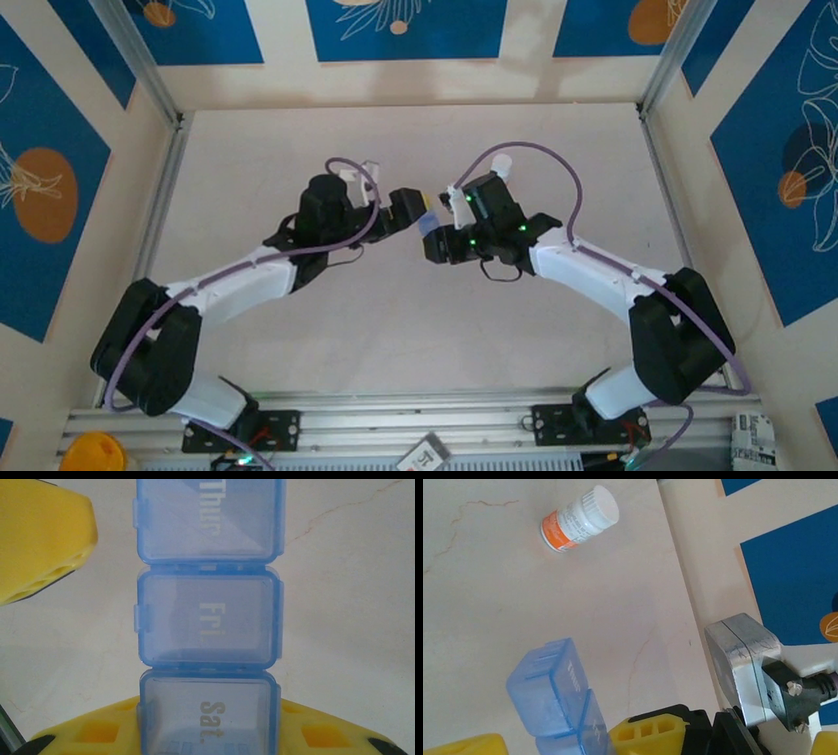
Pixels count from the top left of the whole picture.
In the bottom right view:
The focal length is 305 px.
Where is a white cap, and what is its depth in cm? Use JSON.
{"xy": [603, 506], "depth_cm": 30.8}
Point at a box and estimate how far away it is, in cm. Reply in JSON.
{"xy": [557, 720], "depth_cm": 10.9}
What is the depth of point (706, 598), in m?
0.707
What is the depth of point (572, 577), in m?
0.362
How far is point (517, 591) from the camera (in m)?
0.291
